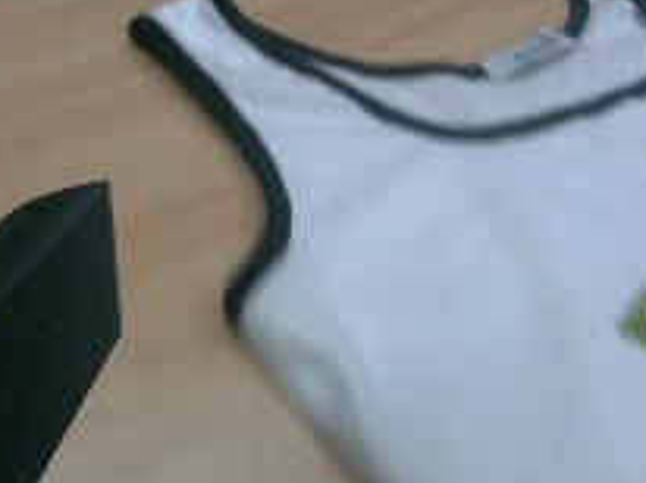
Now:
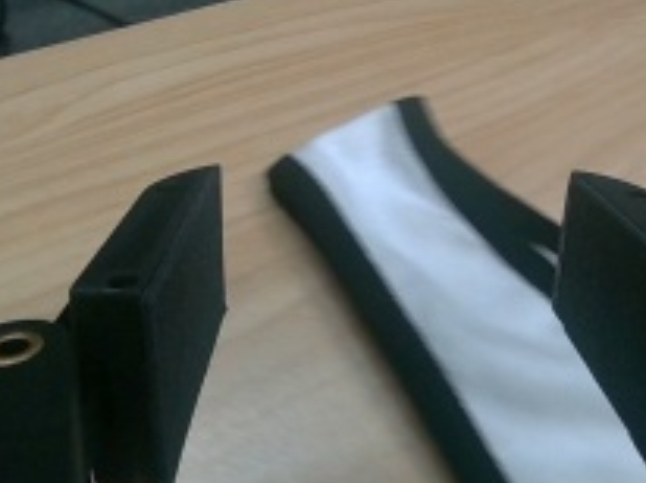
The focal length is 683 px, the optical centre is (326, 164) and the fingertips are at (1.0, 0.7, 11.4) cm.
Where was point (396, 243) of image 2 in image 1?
[209, 52]
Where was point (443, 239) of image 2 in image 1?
[234, 48]
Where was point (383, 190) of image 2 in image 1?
[200, 30]
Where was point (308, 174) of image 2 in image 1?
[154, 22]
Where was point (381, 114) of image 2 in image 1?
out of view
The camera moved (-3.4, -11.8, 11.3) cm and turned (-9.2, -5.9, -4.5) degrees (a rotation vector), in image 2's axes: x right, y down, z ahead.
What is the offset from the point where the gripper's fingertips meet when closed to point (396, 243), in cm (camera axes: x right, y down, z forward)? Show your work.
Same point in image 1: (209, 52)
Lens distortion: small
With the camera's turn undone = (209, 52) rotated by (9.2, 5.9, 4.5) degrees = (291, -69)
Shift in y = -69 − 243 = -312 px
Pixels from centre = -69 − 164 = -233 px
Depth = (focal length × move down − pixels from centre × move ahead) / shift = (683 × (-11.8) − (-233) × 11.3) / (-312) = (-8059.4 − (-2632.9)) / (-312) = -5426.5 / (-312) = 17.4 cm
Right of the camera = (x − centre x) × depth / focal length = (396 − 326) × 17.4 / 683 = 1.8 cm
Down from the camera = (y − centre y) × depth / focal length = (243 − 164) × 17.4 / 683 = 2.0 cm
Offset = (right, down, depth) − fingertips = (1.8, 2.0, 17.4) − (1.0, 0.7, 11.4) = (0.8, 1.3, 6.0) cm
Is that point where the fingertips would close? no
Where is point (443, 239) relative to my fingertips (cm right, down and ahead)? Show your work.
Same point in image 1: (234, 48)
Lens distortion: small
With the camera's turn undone = (234, 48) rotated by (9.2, 5.9, 4.5) degrees = (317, -72)
Shift in y = -72 − 239 = -311 px
Pixels from centre = -72 − 164 = -236 px
Depth = (focal length × move down − pixels from centre × move ahead) / shift = (683 × (-11.8) − (-236) × 11.3) / (-311) = (-8059.4 − (-2666.8)) / (-311) = -5392.6 / (-311) = 17.3 cm
Right of the camera = (x − centre x) × depth / focal length = (443 − 326) × 17.3 / 683 = 3.0 cm
Down from the camera = (y − centre y) × depth / focal length = (239 − 164) × 17.3 / 683 = 1.9 cm
Offset = (right, down, depth) − fingertips = (3.0, 1.9, 17.3) − (1.0, 0.7, 11.4) = (2.0, 1.2, 5.9) cm
Is that point where the fingertips would close? no
